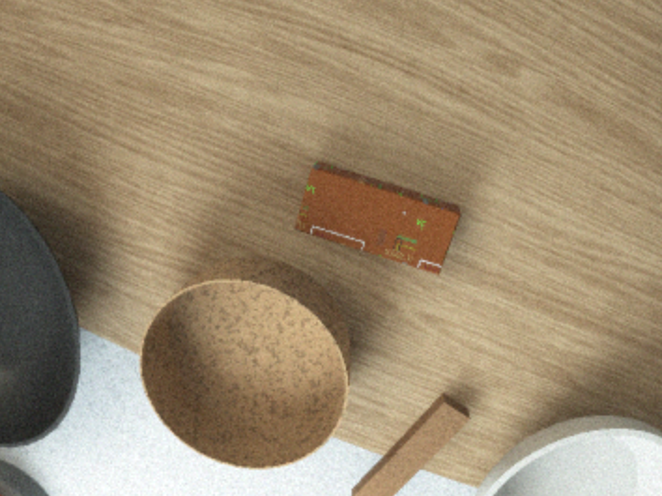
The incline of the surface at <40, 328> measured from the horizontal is 4°.
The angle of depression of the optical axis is 73°.
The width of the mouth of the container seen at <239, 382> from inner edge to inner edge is 101 mm.
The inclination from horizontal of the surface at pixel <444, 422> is 1°.
